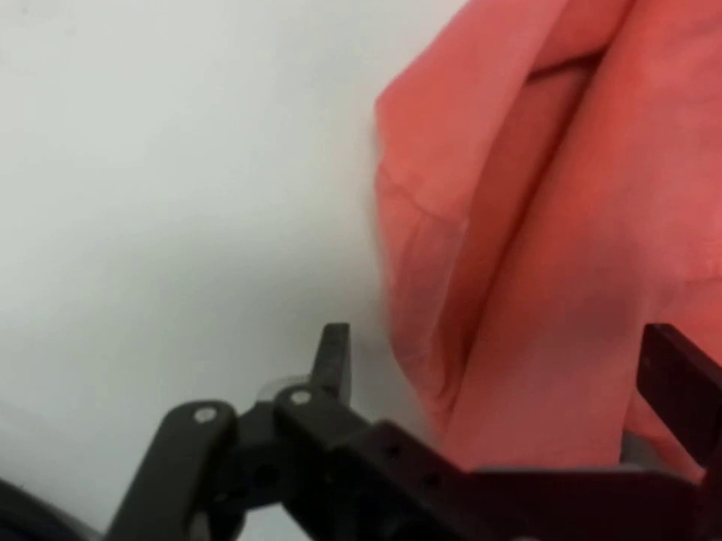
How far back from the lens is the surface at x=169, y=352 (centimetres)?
About 16.7 centimetres.
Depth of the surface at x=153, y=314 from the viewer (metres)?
The depth is 0.162 metres.
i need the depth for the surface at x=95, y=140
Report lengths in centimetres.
14.4 centimetres or so.
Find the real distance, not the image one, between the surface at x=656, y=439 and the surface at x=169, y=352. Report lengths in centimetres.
~16.3 centimetres
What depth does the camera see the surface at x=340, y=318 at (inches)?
About 6.7 inches from the camera.
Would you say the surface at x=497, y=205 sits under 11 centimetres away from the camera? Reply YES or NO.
NO
